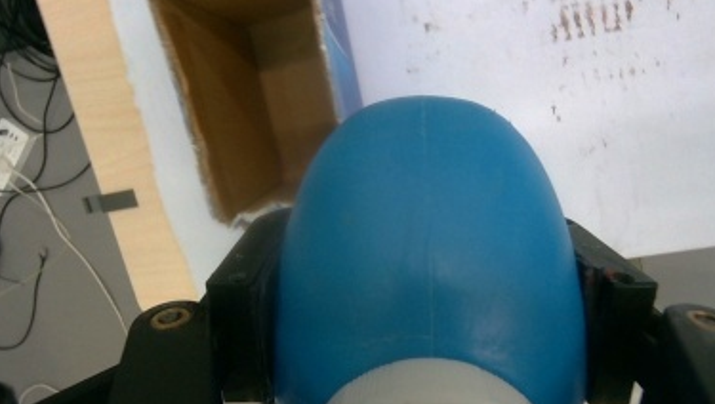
Depth of the point at column 574, row 94 minus depth of the bottle at column 424, row 267 (cm)?
=> 30.8 cm
Find the real distance, not the image one, between the point at column 4, row 39 and the point at column 69, row 12. In cm, please.
=> 90.2 cm
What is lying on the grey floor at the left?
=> Black and white cables
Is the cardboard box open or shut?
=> The cardboard box is open.
is the point at column 174, row 77 behind the box at column 285, row 103 depth-wise
Reply YES or NO.
=> NO
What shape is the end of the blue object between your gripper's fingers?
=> It has a smooth, rounded, dome-like end.
